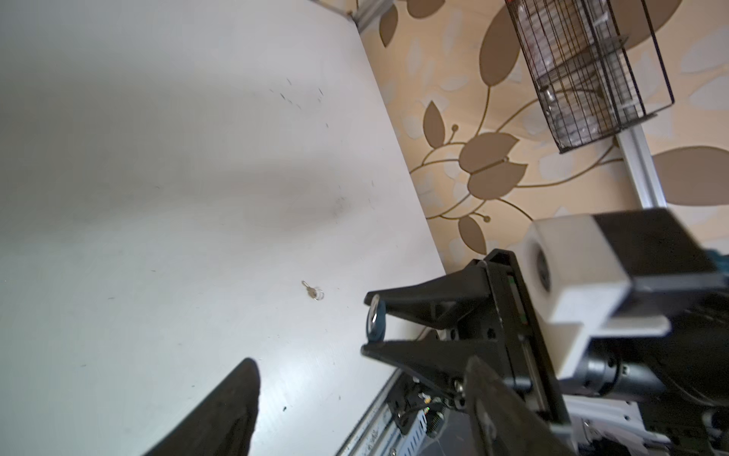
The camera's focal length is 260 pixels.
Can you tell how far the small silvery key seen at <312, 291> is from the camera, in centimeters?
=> about 37.5 centimeters
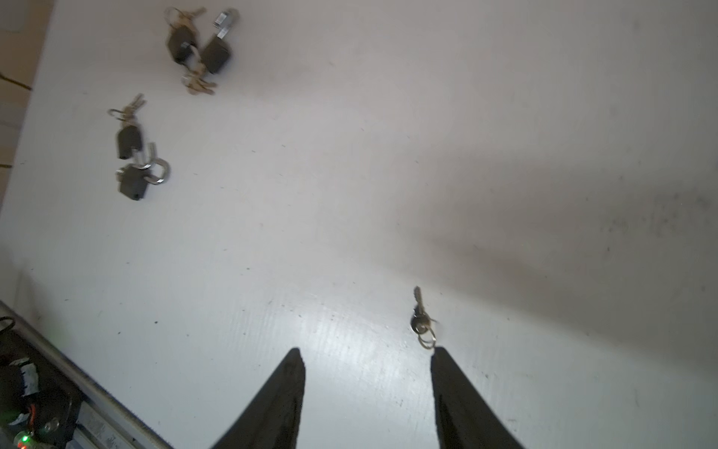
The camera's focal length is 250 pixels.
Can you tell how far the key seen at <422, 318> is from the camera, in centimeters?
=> about 18.3 centimeters
